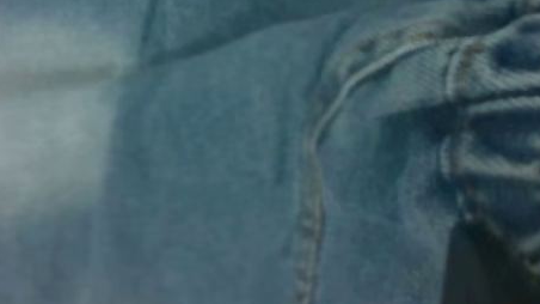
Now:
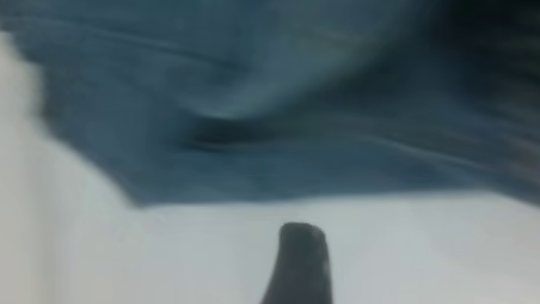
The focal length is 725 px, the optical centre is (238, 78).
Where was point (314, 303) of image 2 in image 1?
on the gripper
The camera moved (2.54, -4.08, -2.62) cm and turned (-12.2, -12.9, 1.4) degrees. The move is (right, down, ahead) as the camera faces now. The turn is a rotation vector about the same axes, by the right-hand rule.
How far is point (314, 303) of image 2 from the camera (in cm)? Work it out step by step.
Match in image 1: it moves with the camera, so can't triangulate
Depth by eye ~ 9.8 cm
